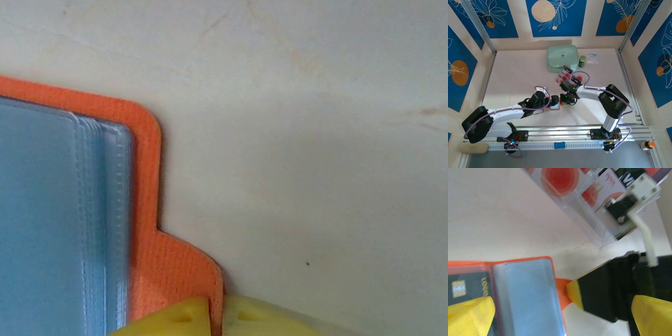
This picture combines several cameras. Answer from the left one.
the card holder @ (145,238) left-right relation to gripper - left
